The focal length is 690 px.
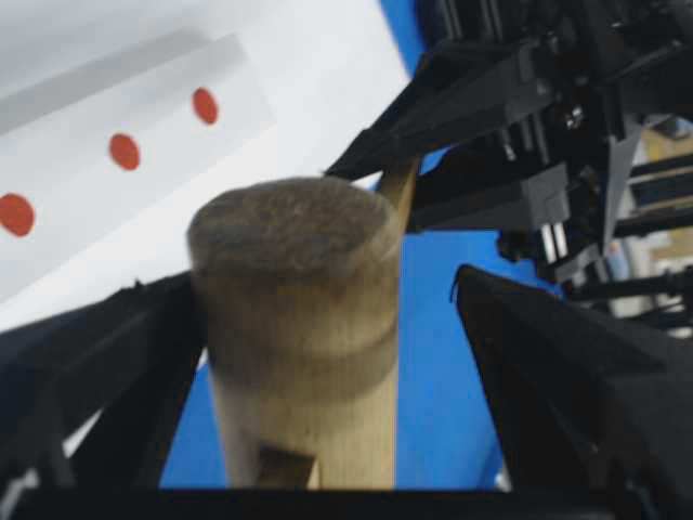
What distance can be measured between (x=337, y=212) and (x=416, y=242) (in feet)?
1.430

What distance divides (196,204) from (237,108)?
5.8cm

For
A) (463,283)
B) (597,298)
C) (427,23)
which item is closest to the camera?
(463,283)

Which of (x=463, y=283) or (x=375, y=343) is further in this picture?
(x=463, y=283)

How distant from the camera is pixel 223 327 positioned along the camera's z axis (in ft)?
0.415

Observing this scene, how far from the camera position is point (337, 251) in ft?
0.390

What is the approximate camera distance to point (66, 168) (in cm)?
29.0

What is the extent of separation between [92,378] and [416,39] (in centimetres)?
56.3

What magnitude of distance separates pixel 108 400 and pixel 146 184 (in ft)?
0.754

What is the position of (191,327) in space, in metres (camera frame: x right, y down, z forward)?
(-0.030, 0.015, 0.143)

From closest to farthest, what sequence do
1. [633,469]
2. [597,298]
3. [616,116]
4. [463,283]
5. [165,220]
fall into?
[633,469] < [463,283] < [616,116] < [165,220] < [597,298]

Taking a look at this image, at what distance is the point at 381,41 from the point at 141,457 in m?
0.485

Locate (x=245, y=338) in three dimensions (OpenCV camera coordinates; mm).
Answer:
(-16, 15, 125)

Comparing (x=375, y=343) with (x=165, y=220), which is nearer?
(x=375, y=343)

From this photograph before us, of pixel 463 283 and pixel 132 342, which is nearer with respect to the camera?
pixel 132 342

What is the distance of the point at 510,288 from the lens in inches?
5.47

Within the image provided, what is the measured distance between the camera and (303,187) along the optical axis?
0.144 meters

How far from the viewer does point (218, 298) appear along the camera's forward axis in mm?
124

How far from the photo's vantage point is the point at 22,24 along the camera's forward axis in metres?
0.303

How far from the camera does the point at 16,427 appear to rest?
0.293ft

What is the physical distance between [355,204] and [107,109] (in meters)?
0.213

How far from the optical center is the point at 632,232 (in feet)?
2.947

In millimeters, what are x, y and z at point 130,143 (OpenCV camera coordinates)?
(-95, -52, 319)
